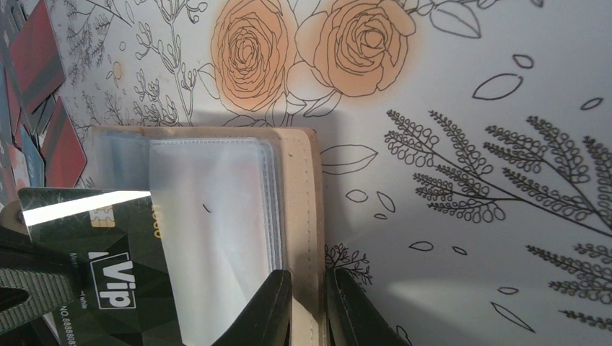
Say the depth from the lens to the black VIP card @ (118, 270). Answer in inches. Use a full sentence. The camera is separated from the black VIP card @ (118, 270) by 5.1 in.
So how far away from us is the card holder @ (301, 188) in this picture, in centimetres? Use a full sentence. The camera is separated from the card holder @ (301, 188) by 9.0 cm.
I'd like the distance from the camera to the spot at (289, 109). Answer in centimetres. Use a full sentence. Along the camera's viewing axis, the spot at (289, 109) is 9.6 cm out.
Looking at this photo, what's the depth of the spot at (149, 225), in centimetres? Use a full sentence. The range from the camera to the spot at (149, 225) is 12.4 cm.
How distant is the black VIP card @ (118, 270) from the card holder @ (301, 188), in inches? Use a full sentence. The card holder @ (301, 188) and the black VIP card @ (118, 270) are 3.7 in apart.
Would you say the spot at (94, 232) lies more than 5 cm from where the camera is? Yep.
